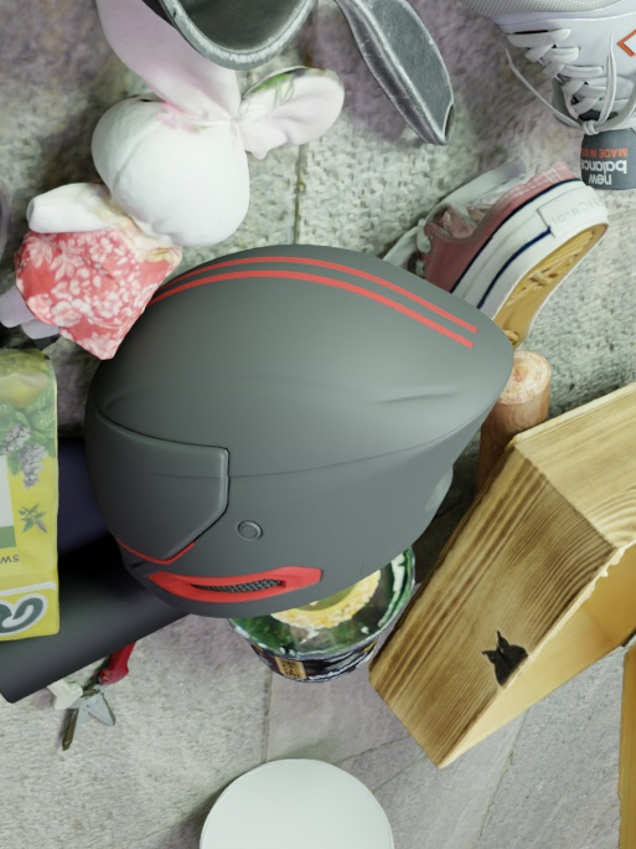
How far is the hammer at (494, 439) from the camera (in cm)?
80.4
